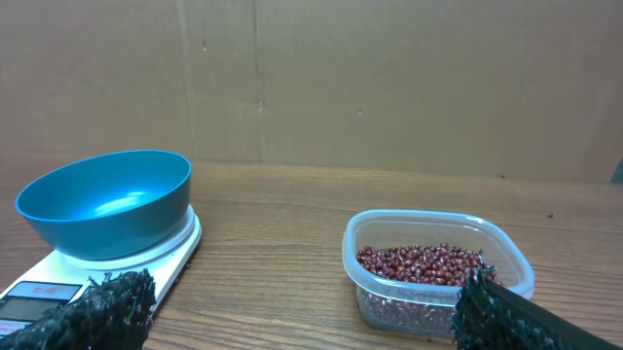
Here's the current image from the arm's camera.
Relative to the jaws, the side-to-side position of the white scale located at (54, 282) is 25.8 centimetres to the left.
Projected onto the approach axis, the distance from the fingertips to the blue bowl located at (104, 205) comes to 27.6 centimetres.
Depth-wise, along the approach, the white scale located at (54, 282) lies in front of the fingers by 16.9 centimetres.
Measured against the claw, the blue bowl located at (104, 205) lies left.
